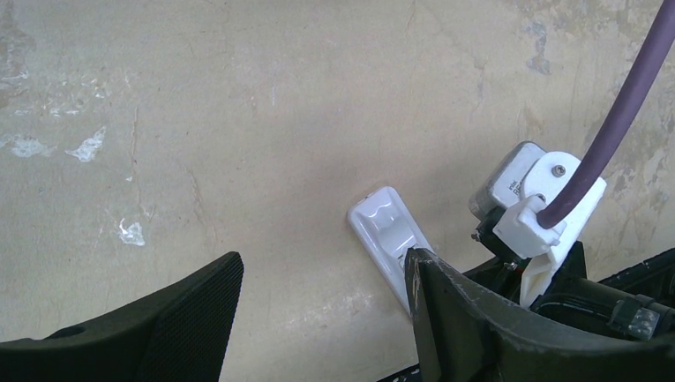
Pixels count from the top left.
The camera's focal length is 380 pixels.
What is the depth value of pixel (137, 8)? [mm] Pixel (137, 8) has a depth from the camera of 290 millimetres.
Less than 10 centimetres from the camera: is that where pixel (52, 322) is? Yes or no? no
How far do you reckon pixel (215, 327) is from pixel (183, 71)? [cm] Between pixel (215, 327) and pixel (183, 71), the distance is 23.8 centimetres.
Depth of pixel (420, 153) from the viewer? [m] The z-distance from the camera to pixel (420, 153) is 0.351 metres.
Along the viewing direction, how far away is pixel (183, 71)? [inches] Pixel (183, 71) appears at a camera distance of 11.7 inches.
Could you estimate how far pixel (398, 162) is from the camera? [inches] Looking through the camera, pixel (398, 162) is about 13.6 inches away.
